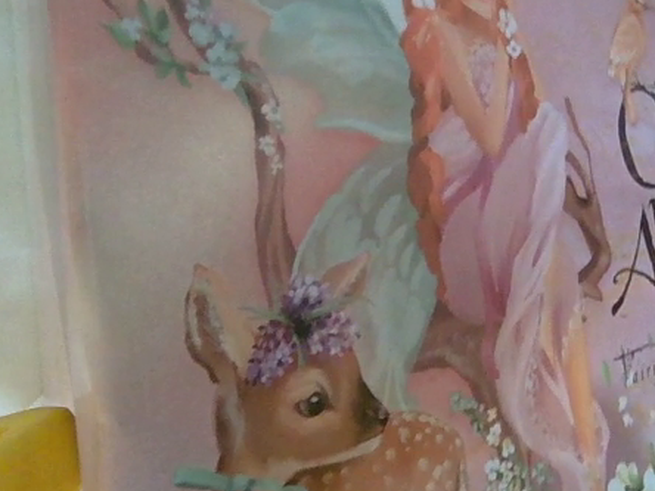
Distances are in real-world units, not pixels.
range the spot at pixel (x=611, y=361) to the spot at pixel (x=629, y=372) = 0.3 inches
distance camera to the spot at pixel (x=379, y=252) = 3.5 inches
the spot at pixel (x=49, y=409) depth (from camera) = 3.6 inches
